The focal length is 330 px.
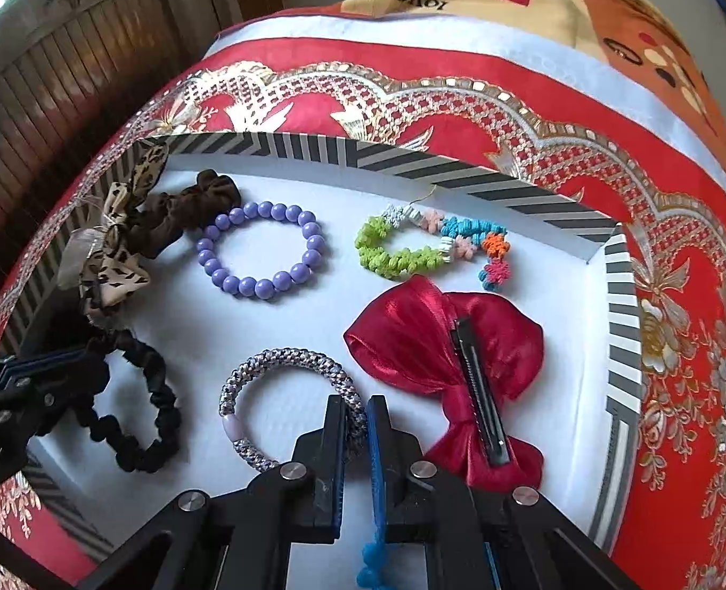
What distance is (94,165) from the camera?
0.824ft

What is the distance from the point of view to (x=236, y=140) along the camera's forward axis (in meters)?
0.18

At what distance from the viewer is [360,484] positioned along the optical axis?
0.11m

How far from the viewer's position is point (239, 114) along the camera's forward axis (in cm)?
23.0

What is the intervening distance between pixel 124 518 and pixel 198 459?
5.8 cm

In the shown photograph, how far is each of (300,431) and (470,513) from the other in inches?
3.20

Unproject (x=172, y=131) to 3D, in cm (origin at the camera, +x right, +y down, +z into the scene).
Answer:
(-18.1, -16.4, 25.2)

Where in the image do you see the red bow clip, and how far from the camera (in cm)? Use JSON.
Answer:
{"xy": [448, 351], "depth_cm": 11.9}

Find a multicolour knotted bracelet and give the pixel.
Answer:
[431, 248]

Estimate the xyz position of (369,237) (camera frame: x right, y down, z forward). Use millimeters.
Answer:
(4, -28, 161)

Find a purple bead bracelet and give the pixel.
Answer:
(261, 254)

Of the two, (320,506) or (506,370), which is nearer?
(320,506)

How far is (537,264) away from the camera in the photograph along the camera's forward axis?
6.14 inches

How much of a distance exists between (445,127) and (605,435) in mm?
193

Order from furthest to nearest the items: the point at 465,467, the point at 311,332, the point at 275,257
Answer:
the point at 275,257 > the point at 311,332 > the point at 465,467

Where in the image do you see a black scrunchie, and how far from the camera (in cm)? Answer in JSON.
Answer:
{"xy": [154, 403], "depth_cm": 11.9}

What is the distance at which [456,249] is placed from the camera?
0.15m

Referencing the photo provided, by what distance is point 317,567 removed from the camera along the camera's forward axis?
0.306 feet

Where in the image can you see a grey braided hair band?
(261, 371)

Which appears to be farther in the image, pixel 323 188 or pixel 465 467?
pixel 323 188

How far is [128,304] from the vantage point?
15.7 centimetres

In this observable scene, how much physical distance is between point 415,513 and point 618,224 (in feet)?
0.53

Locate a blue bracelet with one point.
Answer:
[383,584]
